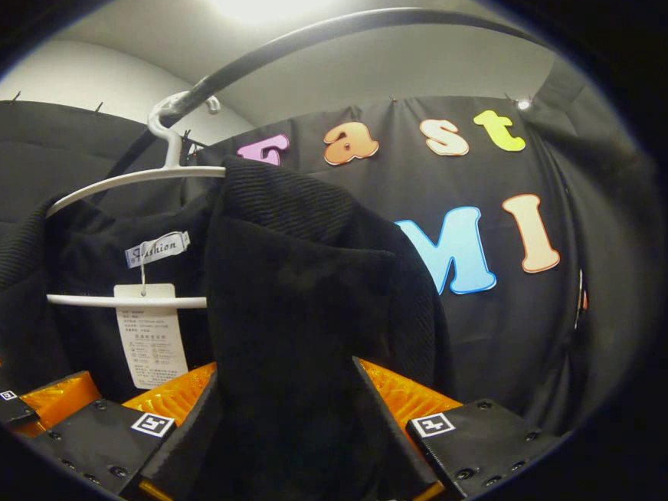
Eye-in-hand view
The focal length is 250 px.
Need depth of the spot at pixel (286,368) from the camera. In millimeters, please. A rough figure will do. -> The distance from the camera to the spot at pixel (286,368) is 125 mm.
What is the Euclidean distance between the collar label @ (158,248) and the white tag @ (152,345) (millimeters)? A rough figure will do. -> The vector from the collar label @ (158,248) to the white tag @ (152,345) has a length of 82 mm.
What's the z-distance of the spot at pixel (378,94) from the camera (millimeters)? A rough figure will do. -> The estimated depth of the spot at pixel (378,94) from the camera is 2083 mm.
